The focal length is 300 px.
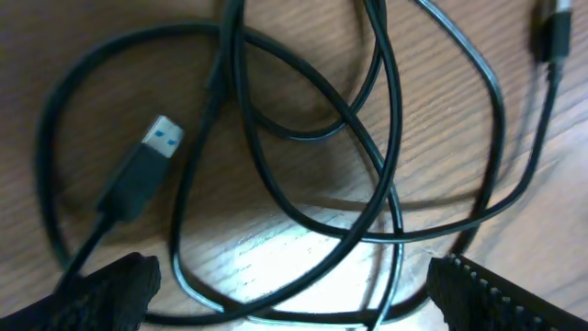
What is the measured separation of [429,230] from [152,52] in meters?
0.143

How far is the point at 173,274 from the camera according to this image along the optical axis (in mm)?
126

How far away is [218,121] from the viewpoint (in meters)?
0.123

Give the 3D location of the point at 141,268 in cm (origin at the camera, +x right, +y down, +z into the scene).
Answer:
(-4.4, 2.9, 8.4)

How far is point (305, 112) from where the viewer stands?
0.130 meters

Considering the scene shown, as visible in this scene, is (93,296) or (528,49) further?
(528,49)

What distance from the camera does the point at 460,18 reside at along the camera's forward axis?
140mm

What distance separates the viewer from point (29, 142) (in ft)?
0.362

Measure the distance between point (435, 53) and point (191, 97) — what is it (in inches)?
4.40

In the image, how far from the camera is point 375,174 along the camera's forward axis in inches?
5.49

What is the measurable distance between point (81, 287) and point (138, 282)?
16 millimetres

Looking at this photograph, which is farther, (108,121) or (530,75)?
(530,75)

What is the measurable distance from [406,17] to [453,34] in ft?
0.081

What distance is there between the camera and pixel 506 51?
0.481 ft

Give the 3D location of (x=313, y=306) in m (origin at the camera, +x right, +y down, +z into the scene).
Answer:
(0.008, 0.066, 0.140)

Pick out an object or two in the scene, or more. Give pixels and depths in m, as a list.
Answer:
- blue-tipped USB plug (157,146): 0.111 m

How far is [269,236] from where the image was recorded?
0.132m

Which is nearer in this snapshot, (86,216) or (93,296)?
(93,296)
